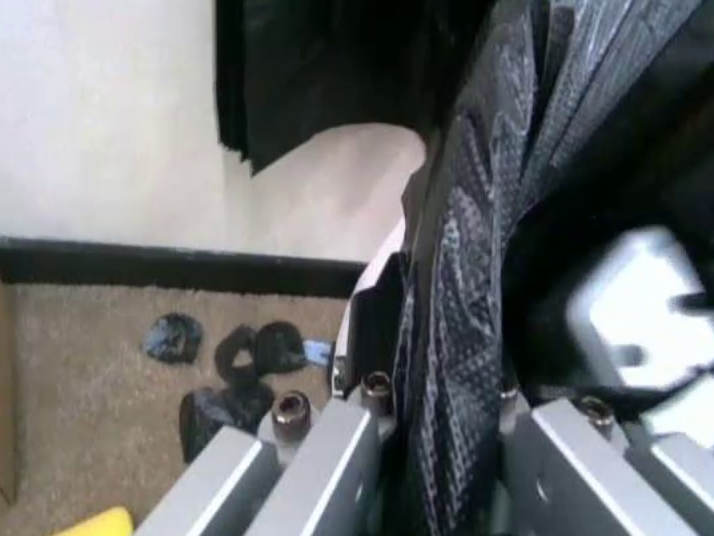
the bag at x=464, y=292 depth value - 9.1 centimetres.
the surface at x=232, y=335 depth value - 54.8 centimetres.
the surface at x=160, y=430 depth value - 46.7 centimetres.
